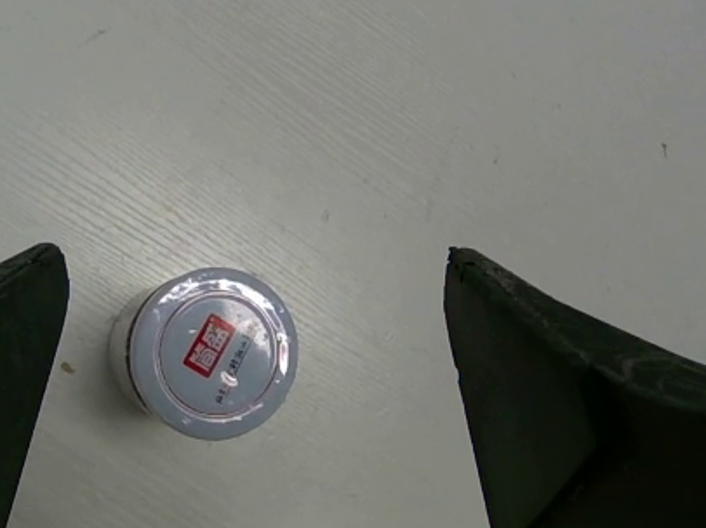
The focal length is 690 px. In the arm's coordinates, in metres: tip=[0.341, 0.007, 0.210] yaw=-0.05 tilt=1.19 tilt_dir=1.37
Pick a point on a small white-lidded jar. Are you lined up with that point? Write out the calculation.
Small white-lidded jar: at (207, 351)
Where the gripper would land if lowered straight down: (159, 304)
Error right in the picture ~ 0.018 m
Error up in the picture ~ -0.015 m
Picture right, in the arm's axes = (cos(yaw), sin(yaw)) = (cos(-0.05), sin(-0.05)) = (0.999, -0.050)
Picture up, in the arm's axes = (-sin(yaw), cos(yaw)) = (0.050, 0.999)
Move = error right * picture right + error up * picture up = 0.018 * (0.999, -0.050) + (-0.015) * (0.050, 0.999) = (0.017, -0.016) m
New position = tip + move = (0.341, 0.007) + (0.017, -0.016) = (0.358, -0.009) m
Length of the move = sqrt(0.017**2 + (-0.016)**2) = 0.023 m
Lined up (within 0.02 m)? 0.023 >= 0.02, so no
